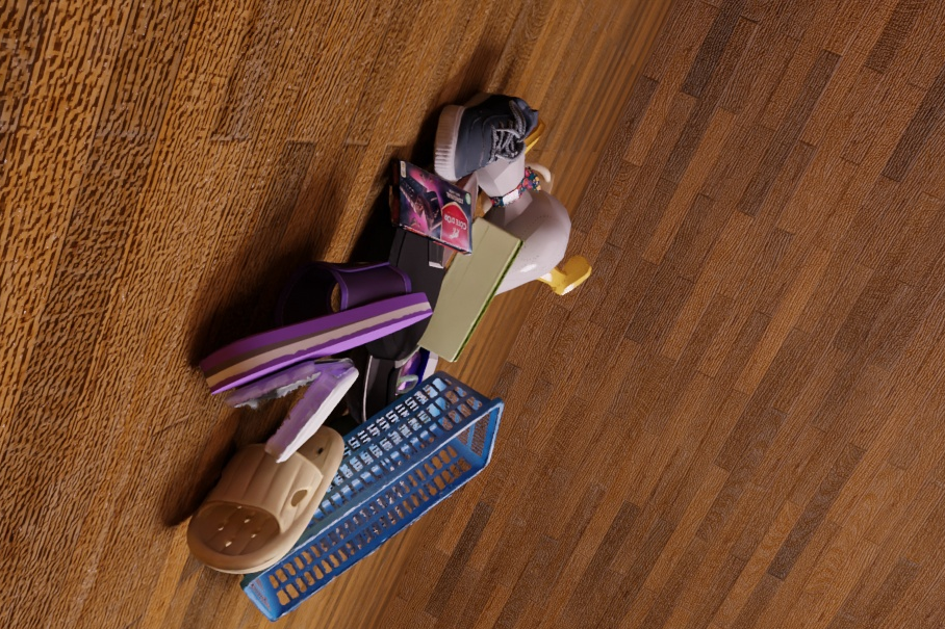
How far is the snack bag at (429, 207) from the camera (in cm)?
105.9
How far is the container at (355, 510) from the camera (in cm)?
117.6
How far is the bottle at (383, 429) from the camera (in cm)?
135.9
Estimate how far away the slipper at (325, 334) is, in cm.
85.5
